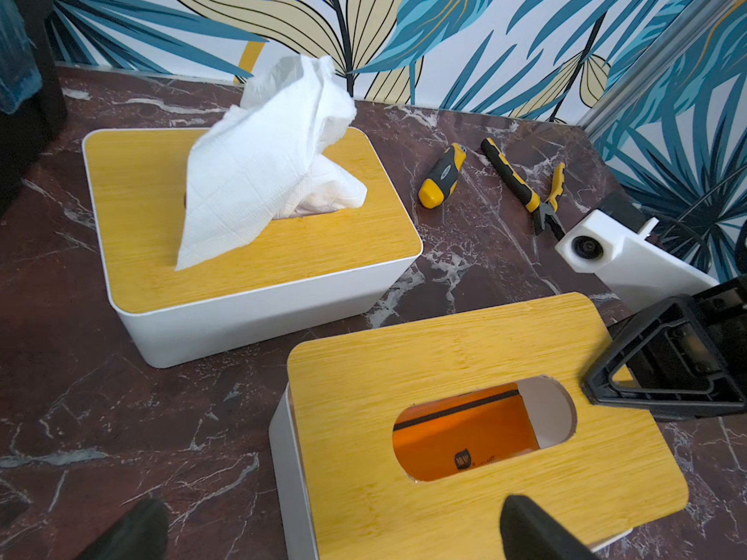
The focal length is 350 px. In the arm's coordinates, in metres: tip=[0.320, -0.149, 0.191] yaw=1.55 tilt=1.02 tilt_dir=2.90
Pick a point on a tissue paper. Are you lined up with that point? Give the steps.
Tissue paper: at (262, 175)
Where the gripper would land if it went straight down: (248, 520)
Error right in the picture ≈ -0.029 m, ignoring height (the point only appears right of the landing spot because of the viewpoint)
Error up in the picture ≈ 0.131 m
Picture right, in the arm's axes = (cos(yaw), sin(yaw)) = (cos(1.55), sin(1.55)) = (0.021, 1.000)
Picture up, in the arm's axes = (-sin(yaw), cos(yaw)) = (-1.000, 0.021)
Move = error right × picture right + error up × picture up = -0.029 × (0.021, 1.000) + 0.131 × (-1.000, 0.021) = (-0.132, -0.026) m
Goal = tip + move = (0.320, -0.149) + (-0.132, -0.026) = (0.188, -0.175) m
Length of the move = √((-0.132)² + (-0.026)²) = 0.135 m
Lined up (within 0.02 m)? 0.135 ≥ 0.02, so no
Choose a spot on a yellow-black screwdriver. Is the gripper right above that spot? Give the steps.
Yellow-black screwdriver: at (440, 184)
Where the gripper would land if it went straight down: (248, 520)
Error right in the picture ≈ 0.189 m
Error up in the picture ≈ 0.336 m
Picture right, in the arm's axes = (cos(yaw), sin(yaw)) = (cos(1.55), sin(1.55)) = (0.021, 1.000)
Picture up, in the arm's axes = (-sin(yaw), cos(yaw)) = (-1.000, 0.021)
Move = error right × picture right + error up × picture up = 0.189 × (0.021, 1.000) + 0.336 × (-1.000, 0.021) = (-0.332, 0.196) m
Goal = tip + move = (0.320, -0.149) + (-0.332, 0.196) = (-0.012, 0.047) m
Length of the move = √((-0.332)² + 0.196²) = 0.386 m
Lined up (within 0.02 m)? 0.386 ≥ 0.02, so no
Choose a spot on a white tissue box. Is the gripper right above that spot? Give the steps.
White tissue box: at (311, 275)
Where the gripper would land if it went straight down: (248, 520)
Error right in the picture ≈ 0.013 m
Error up in the picture ≈ 0.128 m
Picture right, in the arm's axes = (cos(yaw), sin(yaw)) = (cos(1.55), sin(1.55)) = (0.021, 1.000)
Picture up, in the arm's axes = (-sin(yaw), cos(yaw)) = (-1.000, 0.021)
Move = error right × picture right + error up × picture up = 0.013 × (0.021, 1.000) + 0.128 × (-1.000, 0.021) = (-0.128, 0.016) m
Goal = tip + move = (0.320, -0.149) + (-0.128, 0.016) = (0.192, -0.133) m
Length of the move = √((-0.128)² + 0.016²) = 0.129 m
Lined up (within 0.02 m)? 0.129 ≥ 0.02, so no
